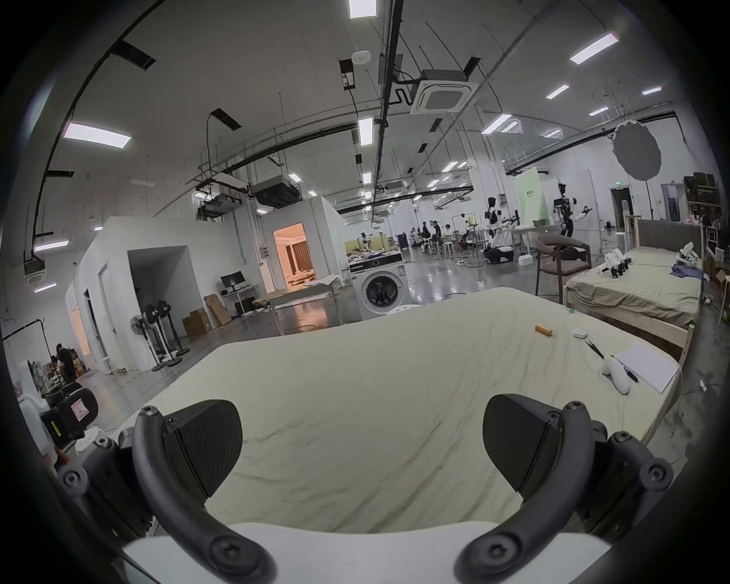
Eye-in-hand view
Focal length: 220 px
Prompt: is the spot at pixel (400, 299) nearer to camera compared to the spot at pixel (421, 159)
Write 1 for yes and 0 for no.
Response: 1

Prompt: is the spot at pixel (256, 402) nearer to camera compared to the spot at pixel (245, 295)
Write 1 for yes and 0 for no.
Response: 1

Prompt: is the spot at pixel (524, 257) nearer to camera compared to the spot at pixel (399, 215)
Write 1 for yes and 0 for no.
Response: 1

